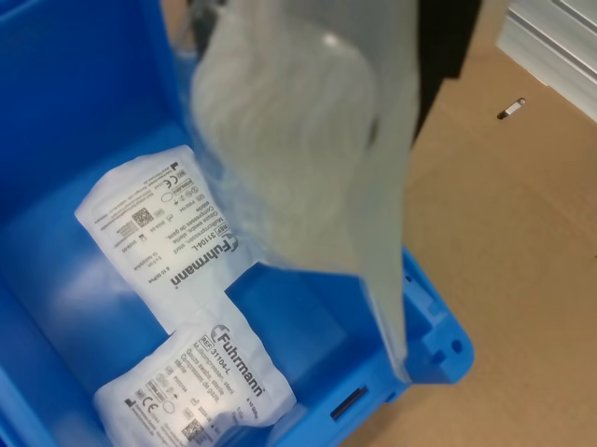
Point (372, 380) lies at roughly ten inches from the camera.
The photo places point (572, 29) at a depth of eighteen inches.
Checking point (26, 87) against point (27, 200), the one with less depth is point (26, 87).
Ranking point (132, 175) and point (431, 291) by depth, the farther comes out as point (132, 175).
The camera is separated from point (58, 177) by thirteen inches.
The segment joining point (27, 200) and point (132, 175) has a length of three inches.
